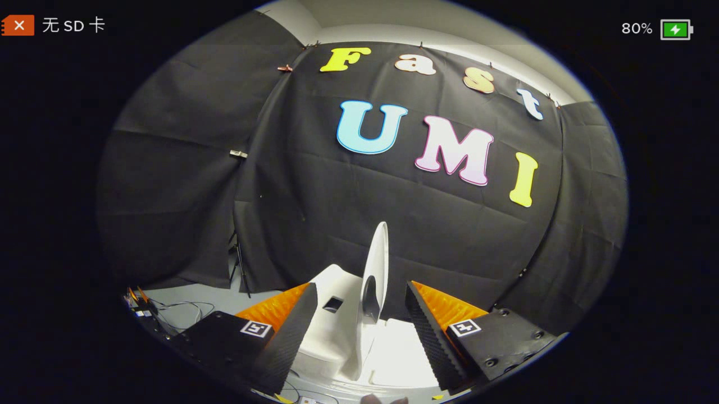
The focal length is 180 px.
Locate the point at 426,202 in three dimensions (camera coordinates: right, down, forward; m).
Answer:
(0.284, -0.012, 0.807)

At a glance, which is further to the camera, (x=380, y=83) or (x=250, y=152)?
(x=250, y=152)

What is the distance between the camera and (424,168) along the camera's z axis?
791 mm

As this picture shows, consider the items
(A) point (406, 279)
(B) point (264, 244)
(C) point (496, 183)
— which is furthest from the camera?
(B) point (264, 244)

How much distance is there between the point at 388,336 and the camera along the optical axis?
1.424ft

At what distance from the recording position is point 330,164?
0.873 metres

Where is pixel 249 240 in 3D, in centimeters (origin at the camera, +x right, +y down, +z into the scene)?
(-74.5, 26.8, 97.9)

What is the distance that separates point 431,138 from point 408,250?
633mm

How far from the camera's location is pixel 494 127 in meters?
0.685

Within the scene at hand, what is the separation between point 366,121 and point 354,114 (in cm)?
8.4

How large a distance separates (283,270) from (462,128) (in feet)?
4.644

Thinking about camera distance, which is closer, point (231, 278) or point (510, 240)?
point (510, 240)

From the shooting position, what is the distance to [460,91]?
2.276ft

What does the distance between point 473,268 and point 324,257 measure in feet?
2.718

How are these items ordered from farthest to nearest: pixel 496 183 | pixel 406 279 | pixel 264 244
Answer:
1. pixel 264 244
2. pixel 406 279
3. pixel 496 183

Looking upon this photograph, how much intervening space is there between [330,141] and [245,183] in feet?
1.954

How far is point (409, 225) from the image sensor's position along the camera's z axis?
2.739ft

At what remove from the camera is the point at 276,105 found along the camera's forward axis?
0.859m

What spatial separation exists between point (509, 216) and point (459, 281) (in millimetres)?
488

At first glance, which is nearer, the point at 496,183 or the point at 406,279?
the point at 496,183

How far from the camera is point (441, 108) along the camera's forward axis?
2.416ft

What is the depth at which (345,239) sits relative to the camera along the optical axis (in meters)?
0.912

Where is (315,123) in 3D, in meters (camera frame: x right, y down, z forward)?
(-0.262, -0.502, 0.856)
